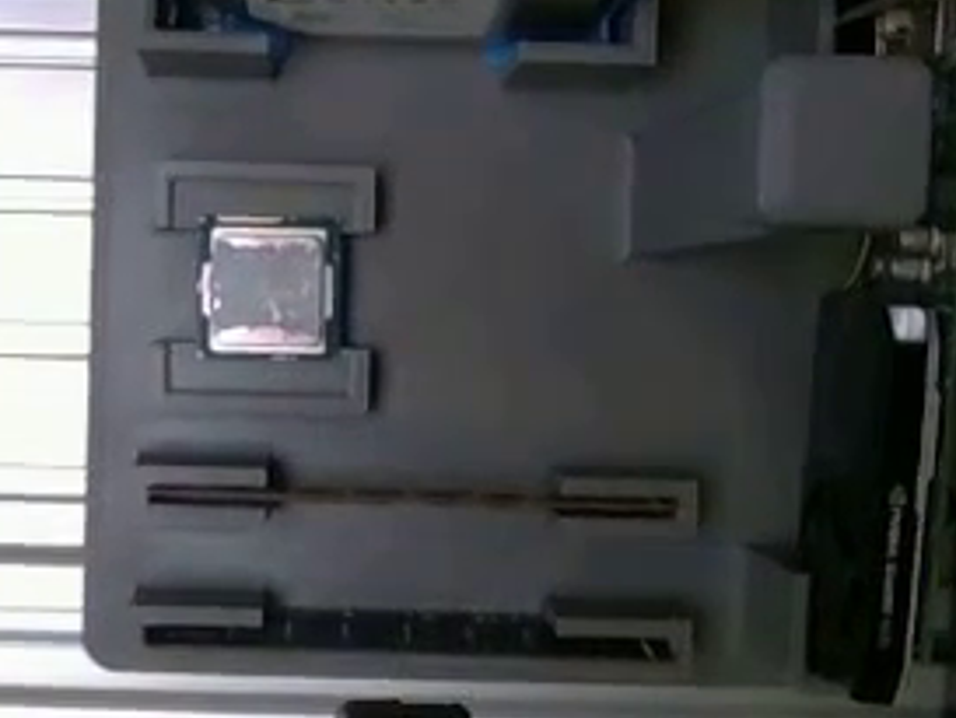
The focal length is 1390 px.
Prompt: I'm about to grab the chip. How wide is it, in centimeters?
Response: 3.5 cm

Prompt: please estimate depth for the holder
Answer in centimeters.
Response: 36.8 cm

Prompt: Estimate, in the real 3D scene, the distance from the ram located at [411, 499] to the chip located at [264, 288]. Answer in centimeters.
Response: 6.8 cm

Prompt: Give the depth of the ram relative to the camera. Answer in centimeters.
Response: 36.8 cm

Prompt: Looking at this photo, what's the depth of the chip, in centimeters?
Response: 35.7 cm

